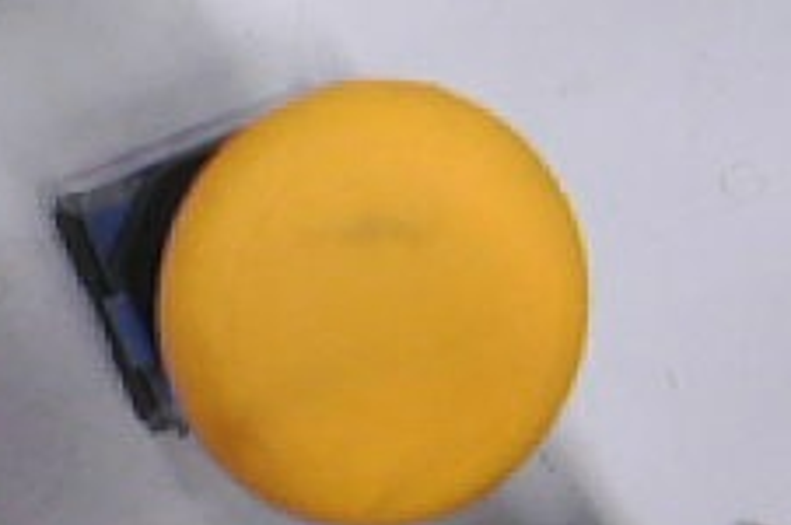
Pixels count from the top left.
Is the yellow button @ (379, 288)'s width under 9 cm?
yes

